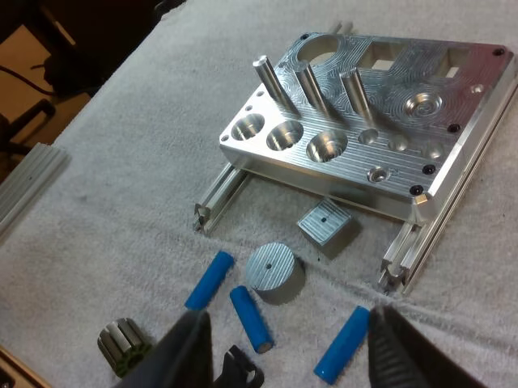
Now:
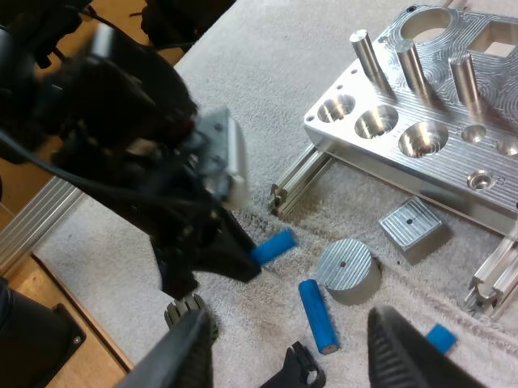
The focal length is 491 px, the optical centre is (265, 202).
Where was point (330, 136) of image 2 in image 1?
[245, 152]
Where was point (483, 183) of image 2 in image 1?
[381, 178]
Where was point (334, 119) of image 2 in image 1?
[247, 137]
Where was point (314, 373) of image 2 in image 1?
[252, 372]
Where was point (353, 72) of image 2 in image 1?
[259, 94]
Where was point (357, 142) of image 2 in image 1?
[270, 155]
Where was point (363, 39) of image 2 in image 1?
[265, 63]
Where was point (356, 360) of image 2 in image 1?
[290, 354]
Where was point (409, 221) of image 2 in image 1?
[323, 220]
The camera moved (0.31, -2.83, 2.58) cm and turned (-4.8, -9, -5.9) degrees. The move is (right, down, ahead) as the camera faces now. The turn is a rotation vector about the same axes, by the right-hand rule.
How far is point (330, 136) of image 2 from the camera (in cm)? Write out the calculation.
Same point in image 1: (245, 152)
Lens distortion: small
Without the rotation = (245, 152) rotated by (4.8, 9, 5.9) degrees = (330, 112)
Shift in y = 112 - 136 = -24 px
Pixels from centre = 112 - 202 = -90 px
Depth = (focal length * move down - pixels from centre * move ahead) / shift = (491 * (-2.83) - (-90) * 2.58) / (-24) = (-1389.53 - (-232.2)) / (-24) = -1157.33 / (-24) = 48.2 cm
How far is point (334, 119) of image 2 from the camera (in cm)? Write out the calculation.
Same point in image 1: (247, 137)
Lens distortion: small
Without the rotation = (247, 137) rotated by (4.8, 9, 5.9) degrees = (334, 96)
Shift in y = 96 - 119 = -23 px
Pixels from centre = 96 - 202 = -106 px
Depth = (focal length * move down - pixels from centre * move ahead) / shift = (491 * (-2.83) - (-106) * 2.58) / (-23) = (-1389.53 - (-273.48)) / (-23) = -1116.05 / (-23) = 48.5 cm
